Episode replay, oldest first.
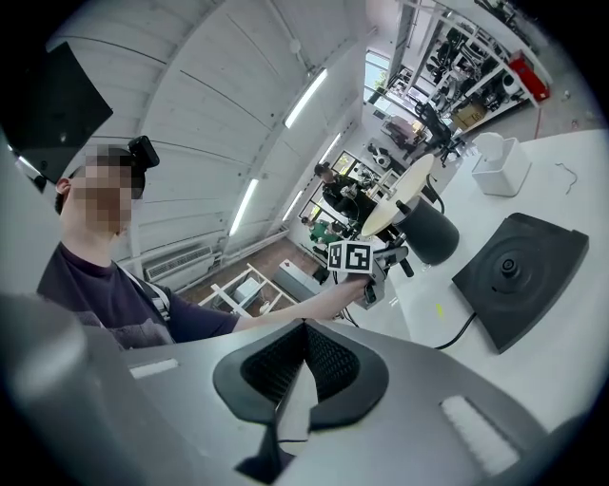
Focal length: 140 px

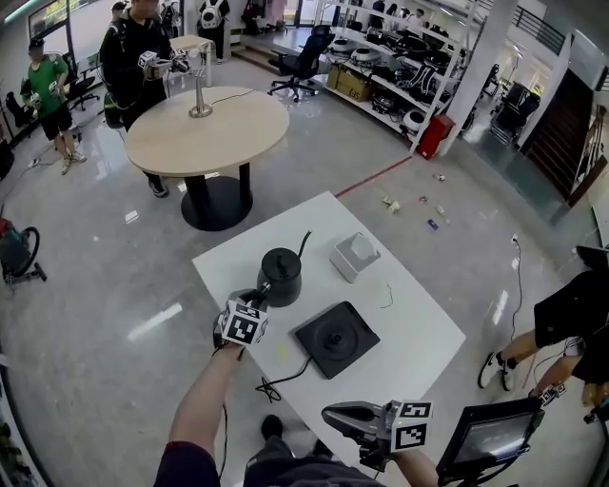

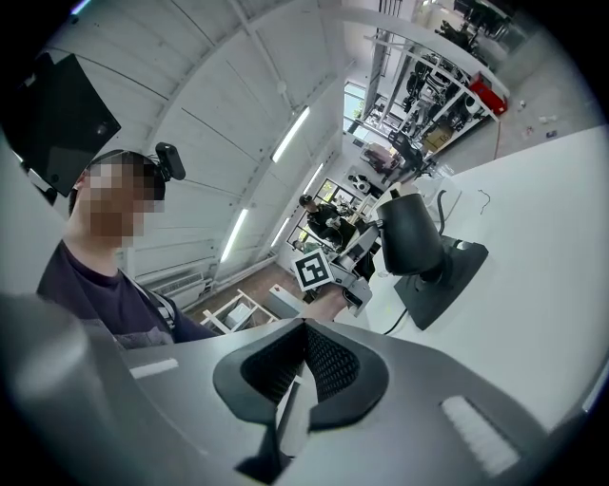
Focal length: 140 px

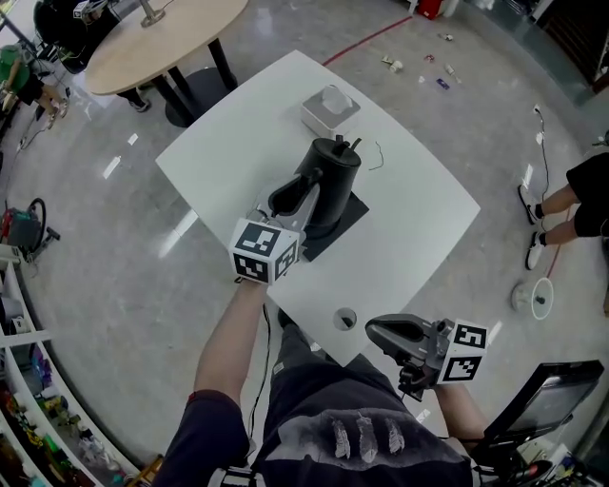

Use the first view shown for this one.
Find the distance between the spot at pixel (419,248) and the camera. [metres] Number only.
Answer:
0.32
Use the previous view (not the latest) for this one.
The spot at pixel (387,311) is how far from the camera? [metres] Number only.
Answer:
0.37
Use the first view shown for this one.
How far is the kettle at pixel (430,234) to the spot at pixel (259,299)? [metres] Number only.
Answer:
3.53
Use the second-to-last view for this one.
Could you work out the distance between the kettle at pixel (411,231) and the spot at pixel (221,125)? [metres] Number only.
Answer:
2.27
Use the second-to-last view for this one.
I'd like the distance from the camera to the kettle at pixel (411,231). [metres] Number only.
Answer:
0.23
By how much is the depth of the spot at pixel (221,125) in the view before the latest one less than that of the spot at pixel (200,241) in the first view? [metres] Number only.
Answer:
1.10
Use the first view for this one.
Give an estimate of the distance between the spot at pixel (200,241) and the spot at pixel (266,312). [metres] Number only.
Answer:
1.87
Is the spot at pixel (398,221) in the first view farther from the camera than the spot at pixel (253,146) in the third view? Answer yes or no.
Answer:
no
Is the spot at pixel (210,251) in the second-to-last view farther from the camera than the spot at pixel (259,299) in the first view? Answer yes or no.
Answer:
no
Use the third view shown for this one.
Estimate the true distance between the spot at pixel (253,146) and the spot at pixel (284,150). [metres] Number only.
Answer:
1.03
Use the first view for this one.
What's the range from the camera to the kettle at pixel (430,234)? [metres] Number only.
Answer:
0.28
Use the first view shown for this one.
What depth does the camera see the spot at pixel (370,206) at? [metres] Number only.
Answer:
1.67
